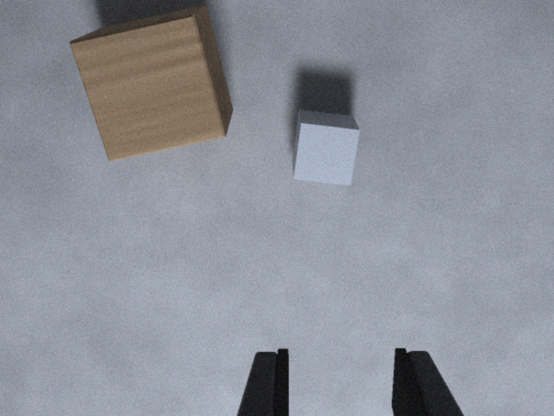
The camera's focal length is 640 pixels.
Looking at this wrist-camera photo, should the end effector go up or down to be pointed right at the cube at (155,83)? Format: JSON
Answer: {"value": "up"}
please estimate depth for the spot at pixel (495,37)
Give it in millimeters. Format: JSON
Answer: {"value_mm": 317}
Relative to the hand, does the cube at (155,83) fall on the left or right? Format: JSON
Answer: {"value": "left"}
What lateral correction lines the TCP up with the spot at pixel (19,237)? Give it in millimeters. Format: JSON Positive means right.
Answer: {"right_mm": -158}
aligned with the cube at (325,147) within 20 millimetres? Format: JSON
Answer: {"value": true}
